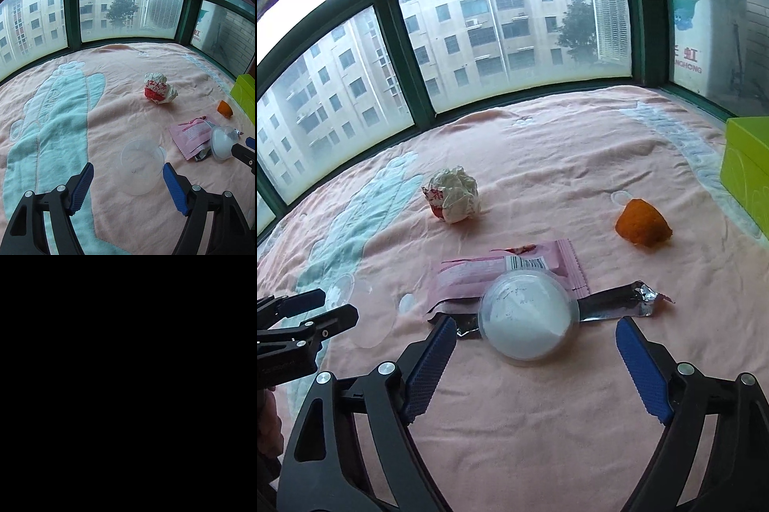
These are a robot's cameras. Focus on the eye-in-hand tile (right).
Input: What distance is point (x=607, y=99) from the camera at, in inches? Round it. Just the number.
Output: 16
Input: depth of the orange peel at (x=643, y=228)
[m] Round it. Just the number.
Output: 0.18
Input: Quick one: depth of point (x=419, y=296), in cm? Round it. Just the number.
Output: 21
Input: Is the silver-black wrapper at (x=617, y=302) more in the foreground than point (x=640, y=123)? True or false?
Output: true
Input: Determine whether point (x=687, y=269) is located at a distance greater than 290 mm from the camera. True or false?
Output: false
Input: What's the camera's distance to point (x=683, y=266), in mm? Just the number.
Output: 161
